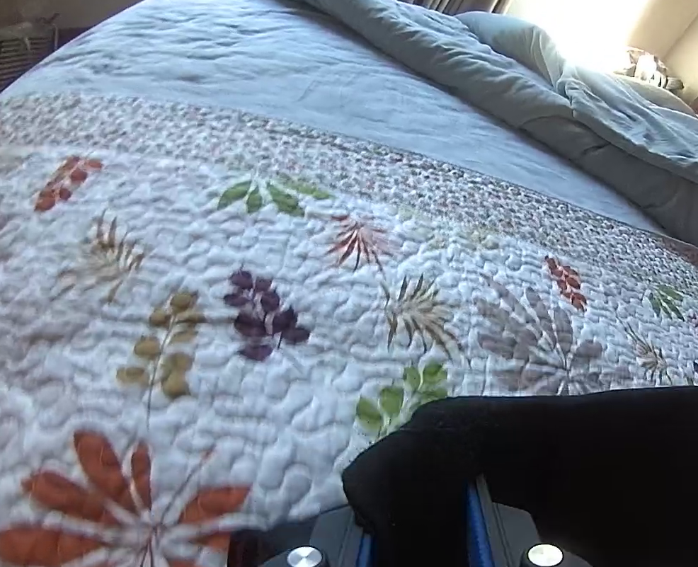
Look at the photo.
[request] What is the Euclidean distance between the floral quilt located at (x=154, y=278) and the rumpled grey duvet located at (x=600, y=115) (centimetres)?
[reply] About 91.8 cm.
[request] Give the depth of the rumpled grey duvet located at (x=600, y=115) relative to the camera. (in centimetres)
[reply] Estimated at 79.7 cm.
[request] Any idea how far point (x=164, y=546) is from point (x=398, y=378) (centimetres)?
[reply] 21.1 cm
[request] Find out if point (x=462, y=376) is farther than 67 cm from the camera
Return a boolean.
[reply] false
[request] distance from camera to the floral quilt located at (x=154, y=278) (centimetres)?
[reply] Somewhere near 32.4 cm.
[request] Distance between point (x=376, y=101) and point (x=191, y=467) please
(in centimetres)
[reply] They're about 69.6 cm apart.
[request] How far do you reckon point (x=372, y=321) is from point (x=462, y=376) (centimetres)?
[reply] They're about 8.8 cm apart.
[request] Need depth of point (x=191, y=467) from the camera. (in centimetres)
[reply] About 23.1 cm.
